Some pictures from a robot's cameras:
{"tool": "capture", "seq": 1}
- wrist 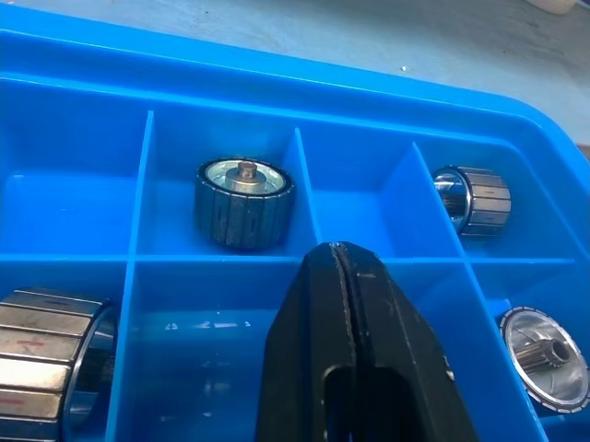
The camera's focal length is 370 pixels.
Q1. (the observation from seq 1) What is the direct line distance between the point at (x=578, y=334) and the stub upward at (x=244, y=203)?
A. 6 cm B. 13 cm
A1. B

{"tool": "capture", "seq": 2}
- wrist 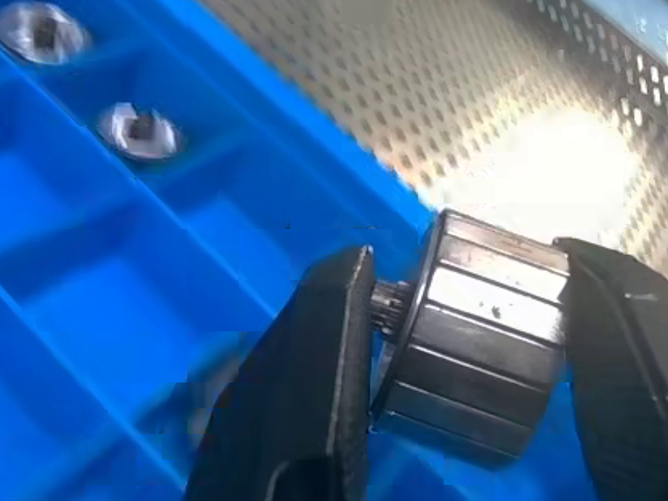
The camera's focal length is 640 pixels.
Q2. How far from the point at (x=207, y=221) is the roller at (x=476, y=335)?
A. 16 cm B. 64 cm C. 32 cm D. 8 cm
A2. A

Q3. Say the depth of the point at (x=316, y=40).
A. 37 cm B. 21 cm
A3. A

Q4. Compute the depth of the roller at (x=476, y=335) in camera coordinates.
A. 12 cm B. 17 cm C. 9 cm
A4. C

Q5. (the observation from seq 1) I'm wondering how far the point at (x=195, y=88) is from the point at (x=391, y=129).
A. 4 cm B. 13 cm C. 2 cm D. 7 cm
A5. D

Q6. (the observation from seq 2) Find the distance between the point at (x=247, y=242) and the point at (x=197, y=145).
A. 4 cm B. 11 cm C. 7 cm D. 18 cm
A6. A

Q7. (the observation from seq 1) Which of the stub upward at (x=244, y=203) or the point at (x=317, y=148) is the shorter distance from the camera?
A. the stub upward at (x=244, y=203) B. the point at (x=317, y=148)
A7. A

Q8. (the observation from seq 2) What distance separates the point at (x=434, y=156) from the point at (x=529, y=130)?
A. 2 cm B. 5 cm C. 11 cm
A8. C

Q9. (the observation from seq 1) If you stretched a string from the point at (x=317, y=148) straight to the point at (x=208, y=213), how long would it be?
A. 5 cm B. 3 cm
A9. A

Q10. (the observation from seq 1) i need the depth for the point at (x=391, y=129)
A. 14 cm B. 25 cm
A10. A

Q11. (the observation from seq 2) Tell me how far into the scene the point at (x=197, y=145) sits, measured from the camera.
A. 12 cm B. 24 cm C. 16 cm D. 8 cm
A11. B

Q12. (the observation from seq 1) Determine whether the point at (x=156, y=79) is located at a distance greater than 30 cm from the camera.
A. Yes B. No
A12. B

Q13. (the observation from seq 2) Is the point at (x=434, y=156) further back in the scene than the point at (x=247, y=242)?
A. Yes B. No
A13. A

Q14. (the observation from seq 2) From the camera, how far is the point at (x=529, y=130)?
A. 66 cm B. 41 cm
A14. B

